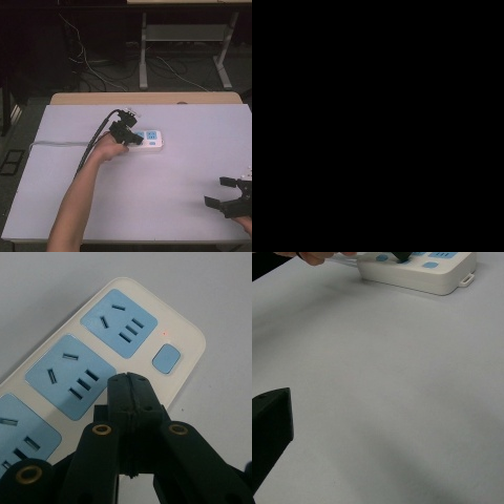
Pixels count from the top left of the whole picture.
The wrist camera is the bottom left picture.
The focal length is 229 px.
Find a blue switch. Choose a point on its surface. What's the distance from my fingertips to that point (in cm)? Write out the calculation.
Where the fingertips would meet: pixel (124, 393), depth ≈ 11.4 cm
Blue switch: pixel (166, 358), depth ≈ 12.9 cm
Ahead = object depth - fingertip depth = 12.9 - 11.4 = 1.5 cm
Right of the fingertips ≈ 2.5 cm
Down from the fingertips ≈ -1.9 cm
Total distance = √(ahead² + right² + down²) = √(1.5² + 2.5² + (-1.9)²) = 3.5 cm
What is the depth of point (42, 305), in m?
0.158
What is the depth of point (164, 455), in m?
0.069
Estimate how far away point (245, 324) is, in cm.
18.8
